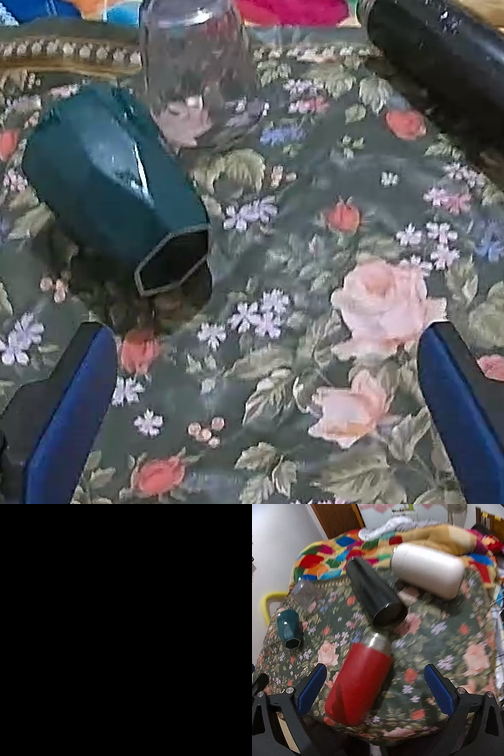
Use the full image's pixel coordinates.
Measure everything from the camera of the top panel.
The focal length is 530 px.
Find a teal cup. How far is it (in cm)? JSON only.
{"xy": [118, 189], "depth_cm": 21.1}
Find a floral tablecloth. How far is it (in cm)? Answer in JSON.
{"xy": [319, 330], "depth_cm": 22.5}
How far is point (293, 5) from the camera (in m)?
0.58
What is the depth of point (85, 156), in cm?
21.6
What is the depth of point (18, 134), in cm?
32.9
